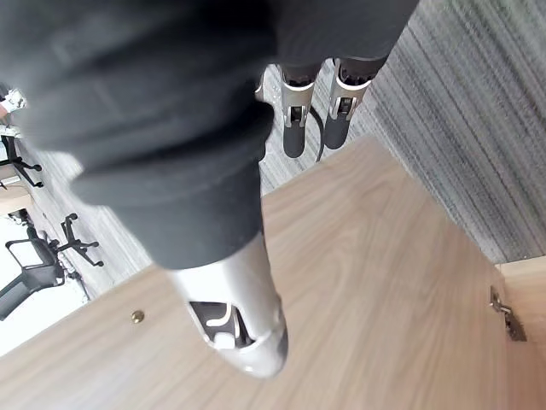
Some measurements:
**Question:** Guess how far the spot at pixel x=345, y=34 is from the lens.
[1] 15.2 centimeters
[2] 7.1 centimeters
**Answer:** 2

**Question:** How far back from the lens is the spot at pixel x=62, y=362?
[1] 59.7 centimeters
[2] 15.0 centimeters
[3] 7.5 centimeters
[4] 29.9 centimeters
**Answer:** 2

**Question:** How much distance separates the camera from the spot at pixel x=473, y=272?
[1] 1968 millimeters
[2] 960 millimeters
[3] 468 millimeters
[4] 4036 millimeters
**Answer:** 3

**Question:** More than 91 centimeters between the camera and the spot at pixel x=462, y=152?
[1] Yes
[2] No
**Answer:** 2

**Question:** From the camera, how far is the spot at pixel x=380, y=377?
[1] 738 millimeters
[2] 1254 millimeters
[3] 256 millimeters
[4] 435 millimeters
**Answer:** 3

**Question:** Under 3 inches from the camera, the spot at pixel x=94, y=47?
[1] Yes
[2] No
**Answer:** 1

